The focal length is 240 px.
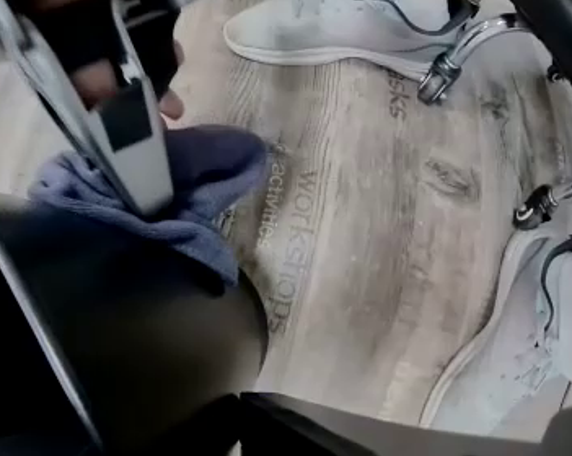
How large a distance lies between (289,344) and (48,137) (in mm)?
515

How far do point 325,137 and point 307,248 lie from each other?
13.6cm

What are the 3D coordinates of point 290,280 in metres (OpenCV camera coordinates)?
(0.007, 0.059, 0.276)

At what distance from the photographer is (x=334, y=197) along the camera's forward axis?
0.293 m

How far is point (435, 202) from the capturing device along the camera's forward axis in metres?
0.295

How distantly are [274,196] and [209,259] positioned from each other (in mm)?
161

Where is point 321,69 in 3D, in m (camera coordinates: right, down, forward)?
(0.056, -0.214, 0.322)

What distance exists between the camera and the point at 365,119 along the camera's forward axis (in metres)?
0.310

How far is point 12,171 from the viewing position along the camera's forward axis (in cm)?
29.0

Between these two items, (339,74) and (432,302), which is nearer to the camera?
(432,302)

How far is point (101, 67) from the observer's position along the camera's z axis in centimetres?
6.4

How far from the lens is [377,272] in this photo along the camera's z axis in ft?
0.917

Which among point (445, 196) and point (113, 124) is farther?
point (445, 196)

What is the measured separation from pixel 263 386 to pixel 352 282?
16.1cm

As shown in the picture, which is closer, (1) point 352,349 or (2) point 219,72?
(1) point 352,349

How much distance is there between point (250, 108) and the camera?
31.1cm

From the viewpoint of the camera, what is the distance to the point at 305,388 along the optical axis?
10.05 inches

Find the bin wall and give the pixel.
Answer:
(72, 331)
